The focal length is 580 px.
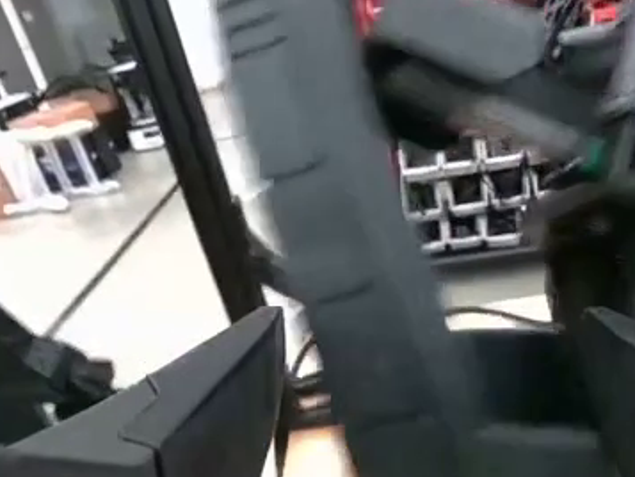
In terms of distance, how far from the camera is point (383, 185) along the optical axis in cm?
10.5

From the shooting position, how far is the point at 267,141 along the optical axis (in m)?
0.11

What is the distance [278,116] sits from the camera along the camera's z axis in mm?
108

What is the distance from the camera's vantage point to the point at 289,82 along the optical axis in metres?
0.11

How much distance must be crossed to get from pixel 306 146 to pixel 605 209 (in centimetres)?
6.6

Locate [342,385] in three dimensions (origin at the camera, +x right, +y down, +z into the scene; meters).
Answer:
(0.005, 0.028, 0.109)

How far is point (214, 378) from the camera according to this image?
0.08m

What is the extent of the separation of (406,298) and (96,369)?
0.69 m

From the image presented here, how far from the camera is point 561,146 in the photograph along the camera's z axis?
0.408ft

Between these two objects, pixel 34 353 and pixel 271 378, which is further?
pixel 34 353

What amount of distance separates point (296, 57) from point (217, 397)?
6.3 centimetres

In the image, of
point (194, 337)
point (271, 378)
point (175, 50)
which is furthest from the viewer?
point (194, 337)

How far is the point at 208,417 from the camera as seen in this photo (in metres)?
0.07

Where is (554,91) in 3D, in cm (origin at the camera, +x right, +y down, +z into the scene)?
(5.1, -3.1, 11.8)

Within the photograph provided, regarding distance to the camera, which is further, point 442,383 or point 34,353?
point 34,353

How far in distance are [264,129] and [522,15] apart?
0.06m

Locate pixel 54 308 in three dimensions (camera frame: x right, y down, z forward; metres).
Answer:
(-1.244, 0.334, 2.891)

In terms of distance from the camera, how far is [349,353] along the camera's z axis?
4.26 inches

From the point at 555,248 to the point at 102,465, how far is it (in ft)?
0.38

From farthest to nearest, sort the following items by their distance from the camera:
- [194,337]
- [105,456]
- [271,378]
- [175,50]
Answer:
[194,337] → [175,50] → [271,378] → [105,456]

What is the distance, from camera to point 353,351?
108 mm

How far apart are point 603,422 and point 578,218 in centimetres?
5.1

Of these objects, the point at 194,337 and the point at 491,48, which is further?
the point at 194,337
